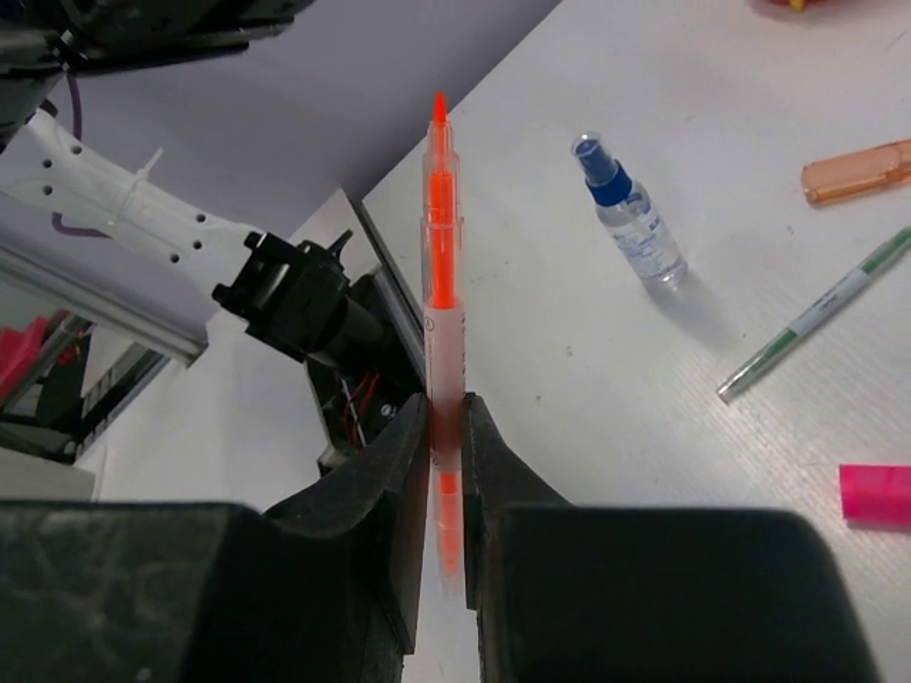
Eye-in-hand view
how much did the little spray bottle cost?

can't tell from the photo

How much is the width of the blue-capped bottle near (629, 216) (centimetres)?

3.0 cm

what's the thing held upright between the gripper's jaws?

a pen or marker

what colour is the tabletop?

white

